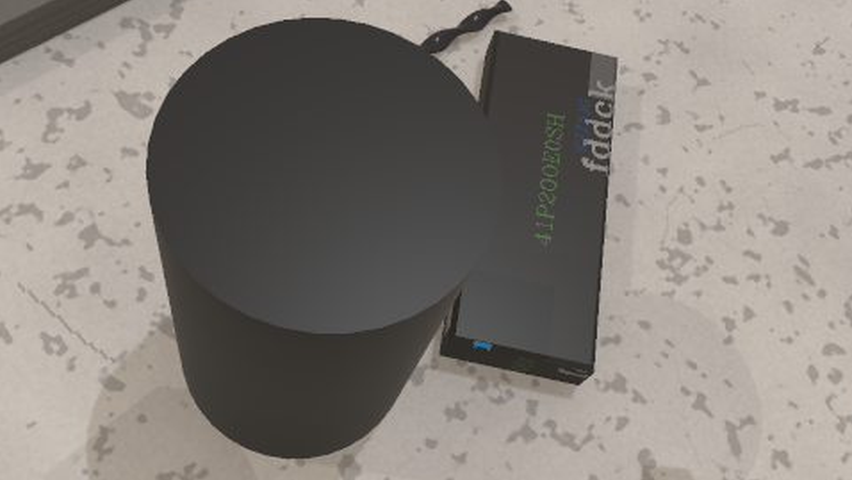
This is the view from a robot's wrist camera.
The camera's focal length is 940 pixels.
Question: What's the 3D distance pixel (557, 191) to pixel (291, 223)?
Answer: 68 mm.

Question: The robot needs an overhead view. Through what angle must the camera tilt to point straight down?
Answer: 26 deg.

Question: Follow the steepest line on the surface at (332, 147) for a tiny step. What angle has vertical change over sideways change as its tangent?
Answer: 0 deg.

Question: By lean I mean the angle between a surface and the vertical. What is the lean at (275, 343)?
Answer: 0 deg.

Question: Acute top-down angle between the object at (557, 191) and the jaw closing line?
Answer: 80 deg.

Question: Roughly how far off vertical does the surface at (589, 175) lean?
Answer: 90 deg.

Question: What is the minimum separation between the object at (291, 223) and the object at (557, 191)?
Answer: 4 mm.

